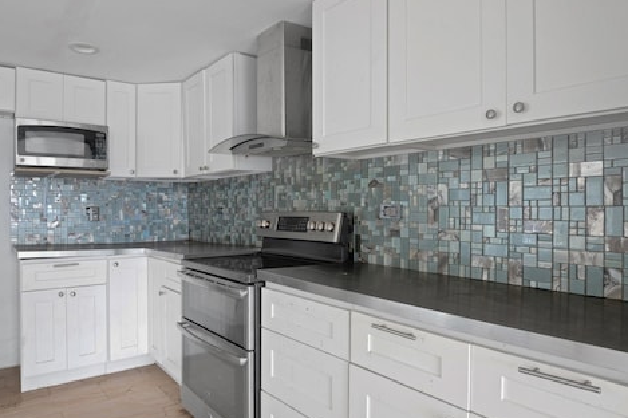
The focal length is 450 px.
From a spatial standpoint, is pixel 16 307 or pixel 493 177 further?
pixel 16 307

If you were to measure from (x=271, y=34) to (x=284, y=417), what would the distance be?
1870 mm

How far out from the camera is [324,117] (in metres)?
2.01

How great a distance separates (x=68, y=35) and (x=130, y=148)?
108cm

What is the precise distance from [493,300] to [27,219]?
3.23m

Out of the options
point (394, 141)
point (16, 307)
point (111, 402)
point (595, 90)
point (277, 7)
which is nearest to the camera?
point (595, 90)

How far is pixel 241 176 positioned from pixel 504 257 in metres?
2.01

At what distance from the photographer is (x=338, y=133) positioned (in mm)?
1949

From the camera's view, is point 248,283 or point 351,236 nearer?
point 248,283

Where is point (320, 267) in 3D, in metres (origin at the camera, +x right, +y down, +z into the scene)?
(0.03, 0.27, 2.10)

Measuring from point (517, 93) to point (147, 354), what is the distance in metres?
2.91

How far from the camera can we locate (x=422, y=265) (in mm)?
2003

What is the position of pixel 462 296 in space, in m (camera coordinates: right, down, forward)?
(0.46, 0.27, 1.46)

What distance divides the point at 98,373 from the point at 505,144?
9.47 ft

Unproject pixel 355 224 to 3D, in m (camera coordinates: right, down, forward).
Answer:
(0.21, 0.08, 2.33)

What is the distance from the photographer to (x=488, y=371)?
45.5 inches

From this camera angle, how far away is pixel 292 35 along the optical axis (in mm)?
2346

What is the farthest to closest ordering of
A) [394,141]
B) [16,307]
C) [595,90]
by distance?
[16,307] > [394,141] > [595,90]

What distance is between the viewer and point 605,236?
4.83ft

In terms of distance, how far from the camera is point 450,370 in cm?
123

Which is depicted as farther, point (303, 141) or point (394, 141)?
point (303, 141)

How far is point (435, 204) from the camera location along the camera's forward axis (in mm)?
1951

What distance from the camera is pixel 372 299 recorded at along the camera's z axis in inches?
55.6
